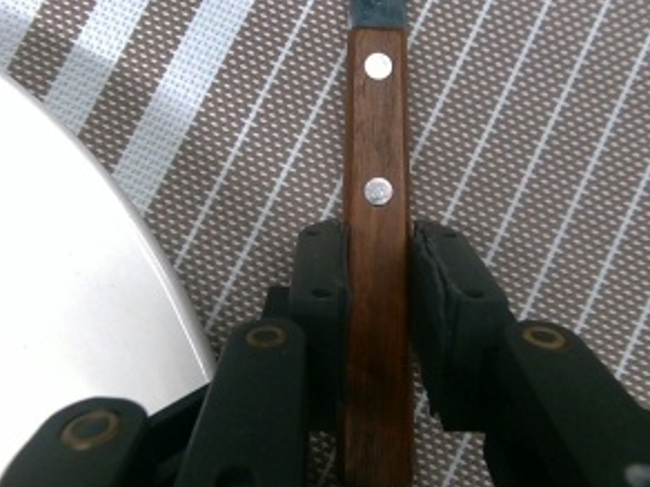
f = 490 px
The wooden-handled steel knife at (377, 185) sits 93 millimetres from the camera.
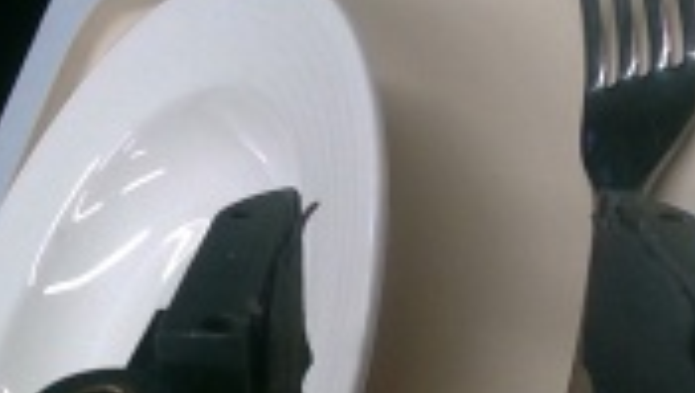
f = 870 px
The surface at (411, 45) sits 210 millimetres from the camera.
